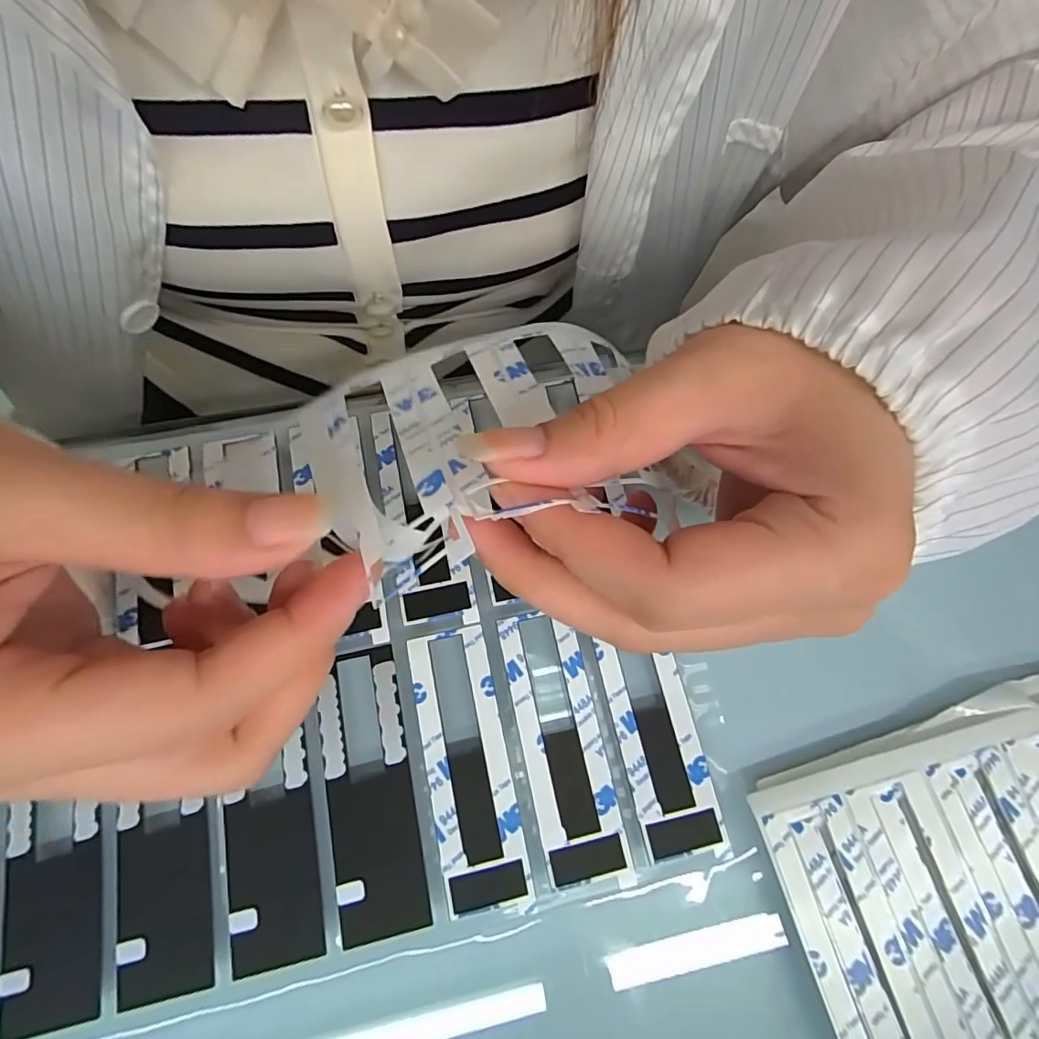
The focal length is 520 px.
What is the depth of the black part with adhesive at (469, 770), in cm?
17.5
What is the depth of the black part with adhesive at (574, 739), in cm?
17.7
